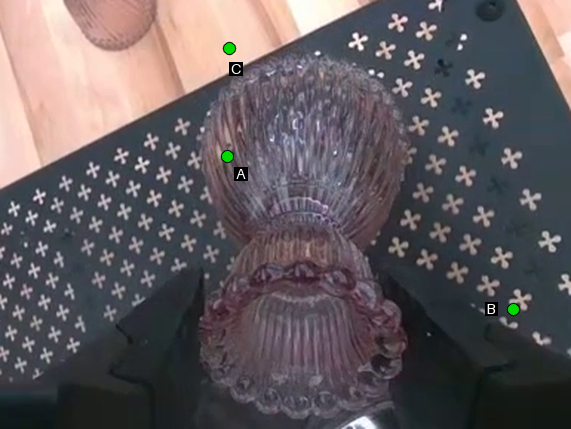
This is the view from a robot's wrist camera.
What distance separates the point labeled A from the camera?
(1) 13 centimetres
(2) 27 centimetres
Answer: (1) 13 centimetres
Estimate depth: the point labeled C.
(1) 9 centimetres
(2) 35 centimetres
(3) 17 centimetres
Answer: (2) 35 centimetres
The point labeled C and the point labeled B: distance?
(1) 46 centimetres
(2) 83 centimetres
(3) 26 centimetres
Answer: (3) 26 centimetres
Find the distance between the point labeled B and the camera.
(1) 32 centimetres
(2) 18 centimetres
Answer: (2) 18 centimetres
